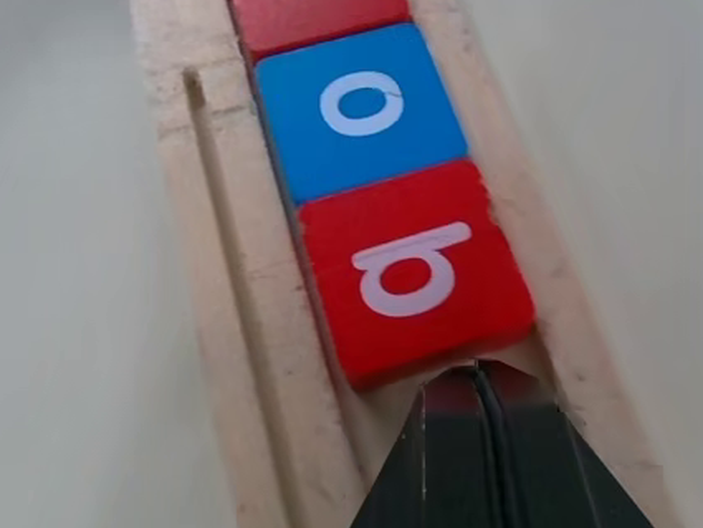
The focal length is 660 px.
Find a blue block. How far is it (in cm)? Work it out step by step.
Position in the image: (358, 108)
Edges: (268, 136), (443, 84)
Apparent size = √((443 - 268)² + (136 - 84)²) = 183 px
Real size ≈ 3.0 cm
Depth = focal length × real size / apparent size = 660 × 3.0 / 183 = 10.8 cm
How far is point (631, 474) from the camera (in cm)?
9.2
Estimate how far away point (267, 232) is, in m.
0.11
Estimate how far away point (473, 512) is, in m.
0.06
